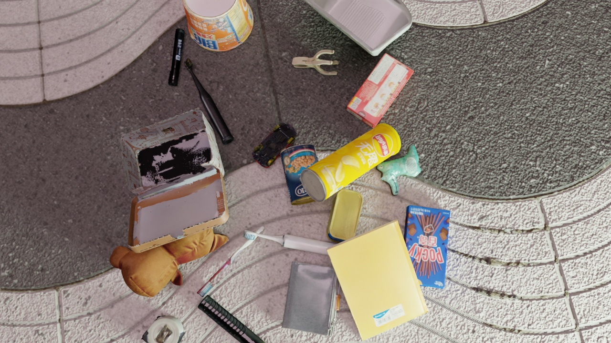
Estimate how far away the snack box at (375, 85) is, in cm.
94.7
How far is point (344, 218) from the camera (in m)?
0.84
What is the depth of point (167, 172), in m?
0.77
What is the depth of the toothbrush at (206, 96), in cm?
94.7
